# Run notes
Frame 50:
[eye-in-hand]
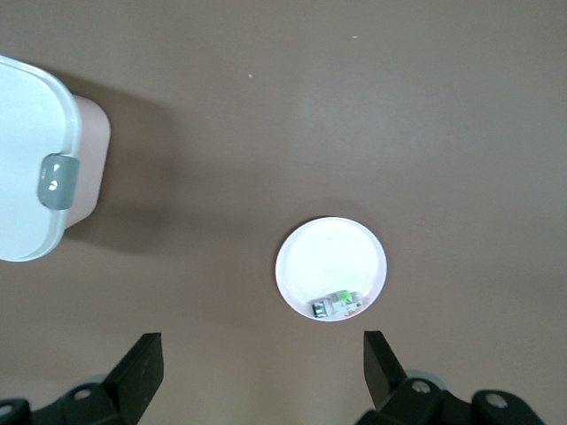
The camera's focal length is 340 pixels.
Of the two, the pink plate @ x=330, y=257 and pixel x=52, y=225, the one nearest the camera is pixel x=52, y=225.
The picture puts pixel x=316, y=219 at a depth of 555 mm.
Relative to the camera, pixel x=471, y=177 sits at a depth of 560 mm.
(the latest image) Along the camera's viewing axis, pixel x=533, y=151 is 552 mm out.
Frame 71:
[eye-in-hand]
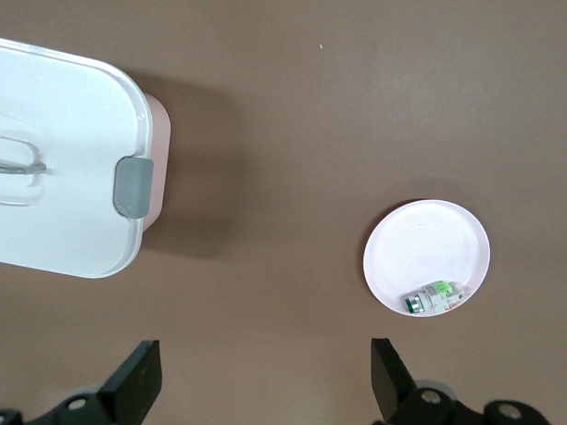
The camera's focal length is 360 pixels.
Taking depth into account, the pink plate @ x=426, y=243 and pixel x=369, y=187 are 121 mm apart.
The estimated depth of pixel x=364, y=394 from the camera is 605 mm.
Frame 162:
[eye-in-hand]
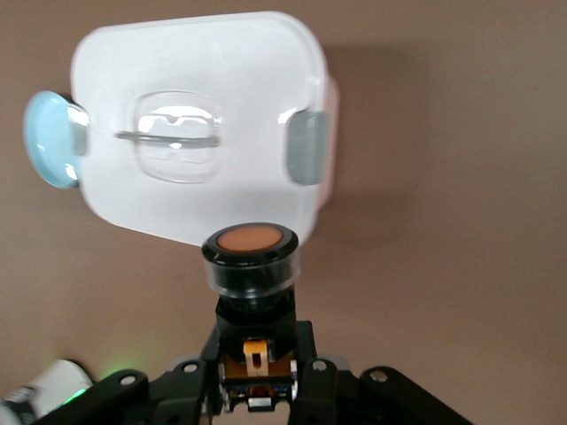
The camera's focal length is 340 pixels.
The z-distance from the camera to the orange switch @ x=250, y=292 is 113 mm.
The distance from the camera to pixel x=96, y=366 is 796 mm.
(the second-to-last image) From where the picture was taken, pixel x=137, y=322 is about 597 mm away.
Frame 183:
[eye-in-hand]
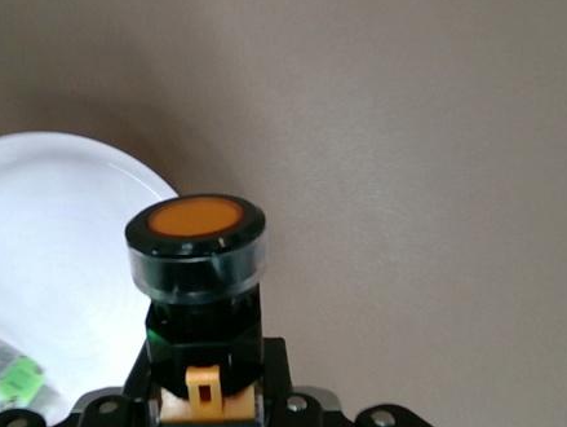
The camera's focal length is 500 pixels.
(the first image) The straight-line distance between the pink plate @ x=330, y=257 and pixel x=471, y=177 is 267 mm.
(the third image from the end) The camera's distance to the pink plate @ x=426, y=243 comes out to 533 mm.
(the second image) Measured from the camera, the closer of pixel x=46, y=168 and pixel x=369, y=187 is pixel x=46, y=168.
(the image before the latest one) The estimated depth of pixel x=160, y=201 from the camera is 405 mm.
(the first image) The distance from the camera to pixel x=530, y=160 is 555 mm.
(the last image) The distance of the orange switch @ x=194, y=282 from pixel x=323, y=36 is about 200 mm.
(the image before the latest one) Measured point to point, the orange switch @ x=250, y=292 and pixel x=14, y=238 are 989 mm apart.
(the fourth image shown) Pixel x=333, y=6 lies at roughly 269 mm from the camera.
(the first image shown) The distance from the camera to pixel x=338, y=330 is 613 mm.
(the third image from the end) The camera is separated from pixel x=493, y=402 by 96 mm.
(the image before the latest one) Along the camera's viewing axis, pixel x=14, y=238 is 846 mm out.
